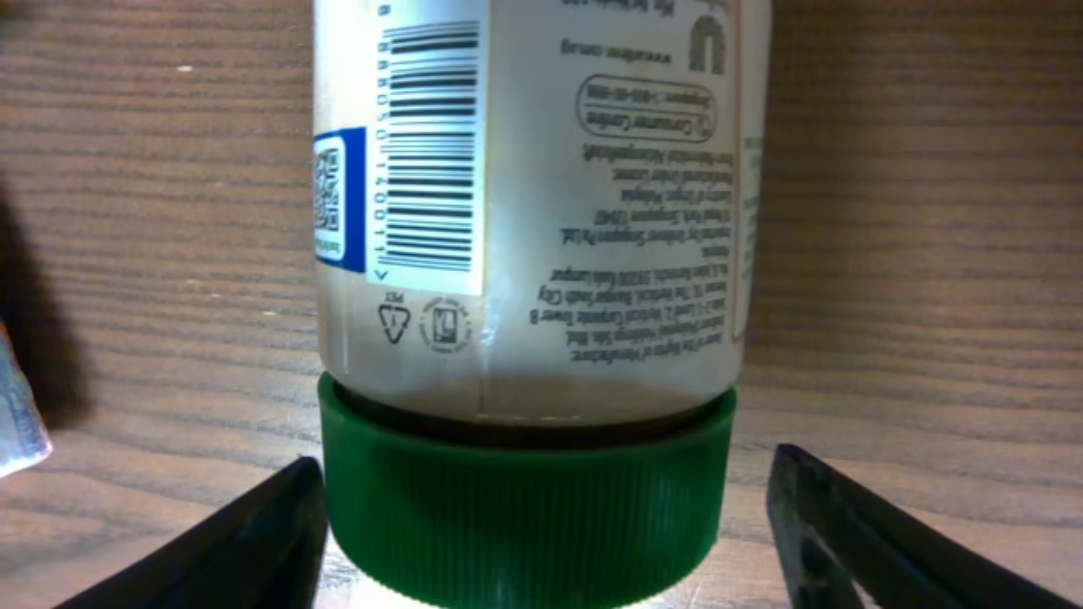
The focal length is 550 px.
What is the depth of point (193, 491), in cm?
13.5
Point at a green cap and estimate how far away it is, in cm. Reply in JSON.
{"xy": [479, 526], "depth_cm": 6.5}
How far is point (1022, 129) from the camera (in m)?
0.12
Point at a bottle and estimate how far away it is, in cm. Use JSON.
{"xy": [538, 151], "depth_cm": 5.8}
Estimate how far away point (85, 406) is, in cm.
13.4
